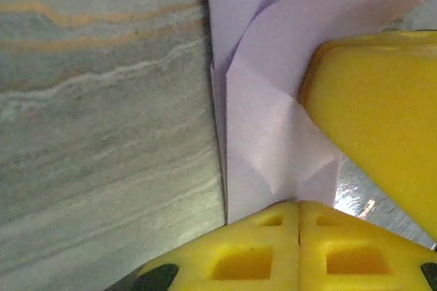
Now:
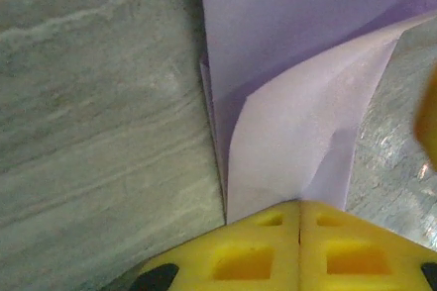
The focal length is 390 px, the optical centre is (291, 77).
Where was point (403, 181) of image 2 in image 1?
hidden
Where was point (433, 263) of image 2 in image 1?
on the gripper
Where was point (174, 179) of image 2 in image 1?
[181, 222]
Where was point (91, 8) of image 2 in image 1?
[153, 59]
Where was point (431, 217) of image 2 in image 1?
hidden
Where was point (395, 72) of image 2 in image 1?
hidden
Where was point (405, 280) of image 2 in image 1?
on the gripper
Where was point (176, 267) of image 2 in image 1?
on the gripper
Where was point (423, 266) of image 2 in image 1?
on the gripper
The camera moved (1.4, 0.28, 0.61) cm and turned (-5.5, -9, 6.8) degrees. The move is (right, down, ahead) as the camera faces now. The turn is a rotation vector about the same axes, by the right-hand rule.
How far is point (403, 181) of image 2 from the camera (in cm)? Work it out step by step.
Same point in image 1: hidden, so can't triangulate
Depth by eye ≈ 14.0 cm
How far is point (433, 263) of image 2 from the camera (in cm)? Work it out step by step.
Same point in image 1: it moves with the camera, so can't triangulate
Depth by eye ≈ 6.2 cm
